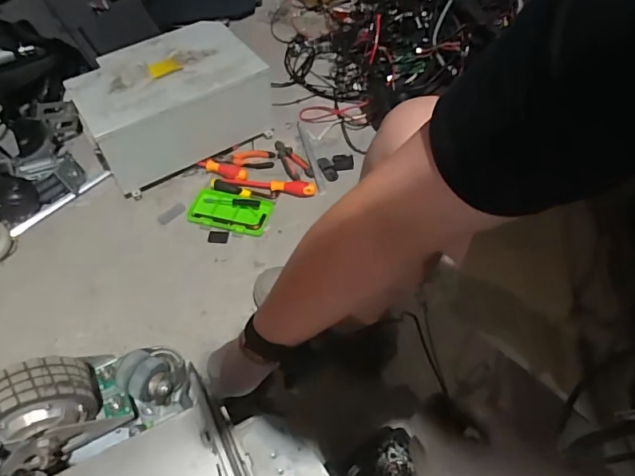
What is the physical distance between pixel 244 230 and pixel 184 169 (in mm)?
248

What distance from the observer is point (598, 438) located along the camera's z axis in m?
0.389

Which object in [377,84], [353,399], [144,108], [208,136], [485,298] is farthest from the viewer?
[377,84]

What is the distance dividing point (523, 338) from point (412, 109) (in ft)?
0.910

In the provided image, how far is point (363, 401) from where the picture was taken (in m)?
0.864

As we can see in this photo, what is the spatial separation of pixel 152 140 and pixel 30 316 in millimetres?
453

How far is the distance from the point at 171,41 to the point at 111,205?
0.431 meters

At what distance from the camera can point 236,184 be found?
3.832ft

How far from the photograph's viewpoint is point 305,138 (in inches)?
50.91

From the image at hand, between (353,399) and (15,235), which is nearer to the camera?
(353,399)

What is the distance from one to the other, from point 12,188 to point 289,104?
0.734m

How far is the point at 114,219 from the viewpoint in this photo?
1.128 metres

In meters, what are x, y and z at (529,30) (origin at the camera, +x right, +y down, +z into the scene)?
(0.131, -0.128, 0.298)

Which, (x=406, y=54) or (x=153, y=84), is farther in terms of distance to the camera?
(x=406, y=54)

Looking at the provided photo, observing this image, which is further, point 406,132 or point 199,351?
point 199,351

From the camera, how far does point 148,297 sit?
0.991 meters

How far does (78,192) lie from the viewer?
1175 mm

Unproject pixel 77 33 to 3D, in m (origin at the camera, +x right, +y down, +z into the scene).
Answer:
(-0.633, -0.539, 1.246)

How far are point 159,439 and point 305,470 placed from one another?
0.676ft

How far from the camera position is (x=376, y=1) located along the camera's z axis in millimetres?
1482

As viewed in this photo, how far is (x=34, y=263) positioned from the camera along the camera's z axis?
1.041 m

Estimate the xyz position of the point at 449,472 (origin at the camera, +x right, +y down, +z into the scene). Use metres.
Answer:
(0.083, 0.148, 0.304)

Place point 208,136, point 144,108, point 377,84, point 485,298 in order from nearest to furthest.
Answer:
point 485,298
point 144,108
point 208,136
point 377,84
